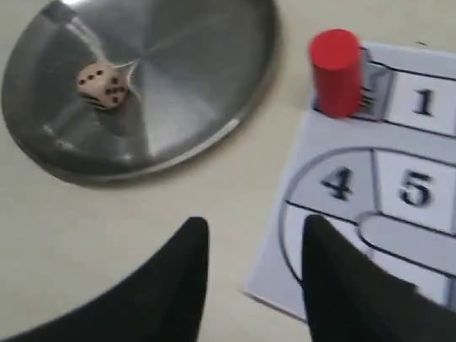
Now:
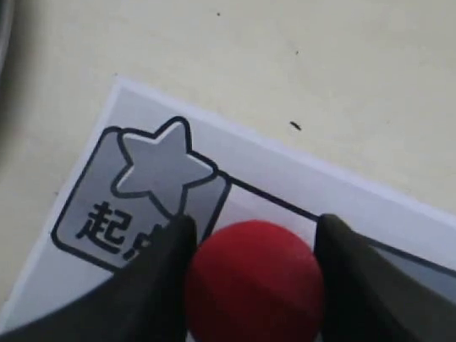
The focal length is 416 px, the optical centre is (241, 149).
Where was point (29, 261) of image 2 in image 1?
[300, 116]
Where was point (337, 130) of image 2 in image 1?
[445, 41]
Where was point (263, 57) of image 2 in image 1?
[398, 20]
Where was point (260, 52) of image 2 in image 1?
[396, 18]
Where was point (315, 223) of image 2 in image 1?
[444, 78]
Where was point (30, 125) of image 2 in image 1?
[289, 65]
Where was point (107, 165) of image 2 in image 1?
hidden
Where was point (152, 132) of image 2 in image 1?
hidden
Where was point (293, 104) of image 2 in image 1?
[419, 35]
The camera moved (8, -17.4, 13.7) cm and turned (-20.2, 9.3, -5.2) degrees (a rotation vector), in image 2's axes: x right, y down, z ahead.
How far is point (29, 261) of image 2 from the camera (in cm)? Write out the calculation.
In image 1: (300, 116)
Lens distortion: small
Corrected for the turn = (300, 116) rotated by (20.2, -9.3, 5.2) degrees = (244, -38)
Disparity in y = -38 - 261 = -299 px
Pixels from centre = -38 - 149 = -187 px
Depth = (focal length * move down - pixels from centre * move ahead) / disparity = (416 * (-17.4) - (-187) * 13.7) / (-299) = (-7238.4 - (-2561.9)) / (-299) = -4676.5 / (-299) = 15.6 cm
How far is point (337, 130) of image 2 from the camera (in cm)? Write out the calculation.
In image 1: (445, 41)
Lens distortion: small
Corrected for the turn = (445, 41) rotated by (20.2, -9.3, 5.2) degrees = (408, -105)
Disparity in y = -105 - 130 = -235 px
Pixels from centre = -105 - 149 = -254 px
Depth = (focal length * move down - pixels from centre * move ahead) / disparity = (416 * (-17.4) - (-254) * 13.7) / (-235) = (-7238.4 - (-3479.8)) / (-235) = -3758.6 / (-235) = 16.0 cm
